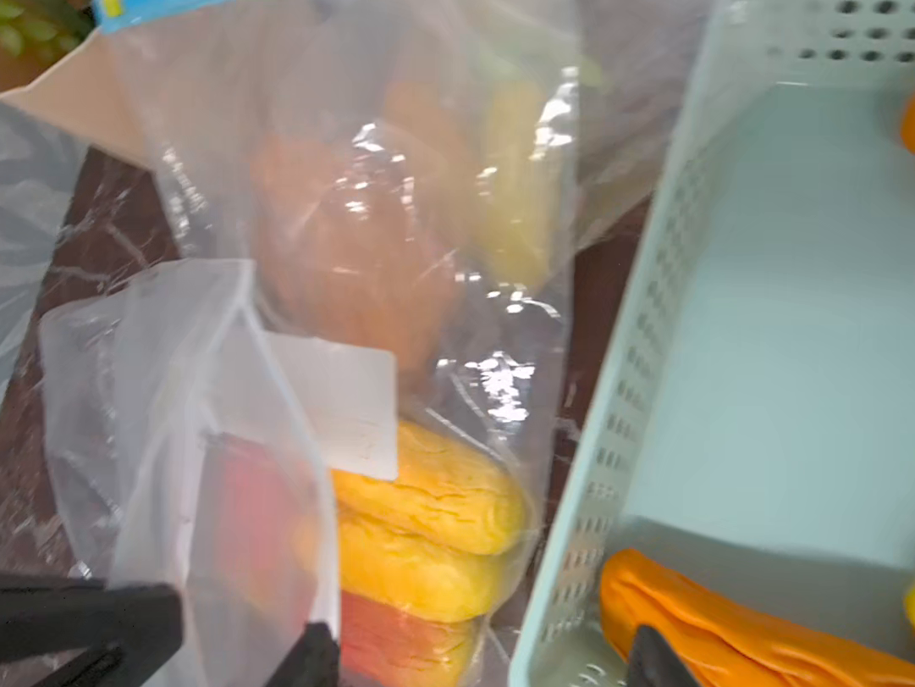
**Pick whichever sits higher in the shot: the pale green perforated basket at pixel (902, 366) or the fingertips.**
the pale green perforated basket at pixel (902, 366)

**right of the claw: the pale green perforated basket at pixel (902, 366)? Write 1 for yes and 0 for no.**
1

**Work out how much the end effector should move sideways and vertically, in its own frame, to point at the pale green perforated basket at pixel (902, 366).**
right: 19.9cm / down: 4.9cm

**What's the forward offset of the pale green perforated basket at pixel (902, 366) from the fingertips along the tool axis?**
~17.0cm

